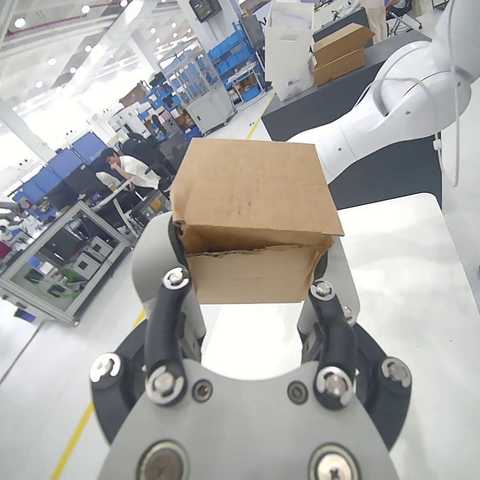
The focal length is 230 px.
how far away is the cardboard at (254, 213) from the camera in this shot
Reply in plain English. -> It's about 10.2 cm away.
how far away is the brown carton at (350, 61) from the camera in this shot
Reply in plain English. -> It's about 90.6 cm away.
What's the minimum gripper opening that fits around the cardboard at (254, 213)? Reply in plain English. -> roughly 7.4 cm
